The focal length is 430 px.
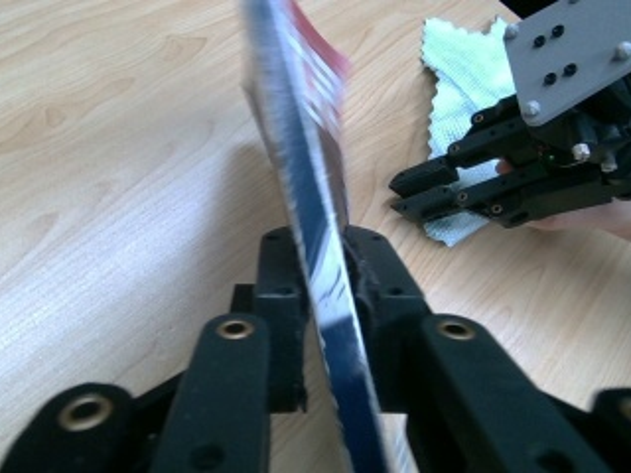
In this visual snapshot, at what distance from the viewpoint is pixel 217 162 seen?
0.274 metres

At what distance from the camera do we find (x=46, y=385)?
0.643 feet

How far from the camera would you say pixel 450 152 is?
0.270 meters

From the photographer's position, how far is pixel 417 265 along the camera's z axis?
287 millimetres

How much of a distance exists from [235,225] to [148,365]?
0.309 ft

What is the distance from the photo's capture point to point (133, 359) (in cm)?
21.2

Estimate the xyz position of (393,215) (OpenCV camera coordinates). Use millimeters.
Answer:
(52, -14, 298)

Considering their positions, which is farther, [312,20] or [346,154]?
[312,20]

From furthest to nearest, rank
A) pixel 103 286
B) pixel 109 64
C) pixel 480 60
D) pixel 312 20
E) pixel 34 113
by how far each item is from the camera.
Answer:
pixel 480 60 > pixel 312 20 > pixel 109 64 > pixel 34 113 > pixel 103 286

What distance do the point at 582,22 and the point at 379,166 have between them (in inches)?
5.82

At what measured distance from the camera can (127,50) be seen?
29.0 centimetres

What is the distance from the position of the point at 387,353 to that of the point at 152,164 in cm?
22.5

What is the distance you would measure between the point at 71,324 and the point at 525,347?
10.66 inches

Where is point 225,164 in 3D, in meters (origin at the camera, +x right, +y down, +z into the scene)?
(-0.059, -0.047, 0.276)

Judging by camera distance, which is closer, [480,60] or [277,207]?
[277,207]

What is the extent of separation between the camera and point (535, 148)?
0.788ft

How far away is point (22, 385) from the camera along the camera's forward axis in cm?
19.3
